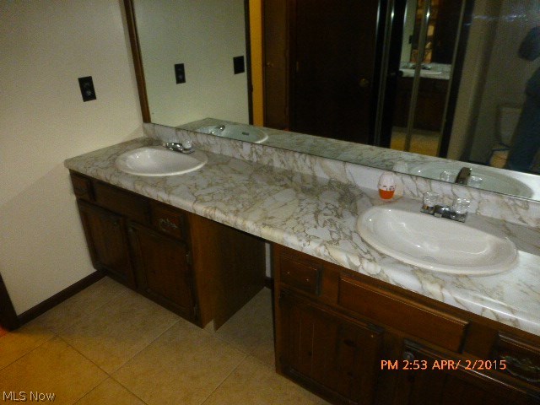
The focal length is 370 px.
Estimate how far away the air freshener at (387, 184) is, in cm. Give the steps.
Opposite edges: (387, 172), (387, 200)
Real size: about 11.4 cm
Size in the image = 200 - 172 = 28 px
Distance = focal length * real size / size in the image = 370 * 11.4 / 28 = 150.6 cm
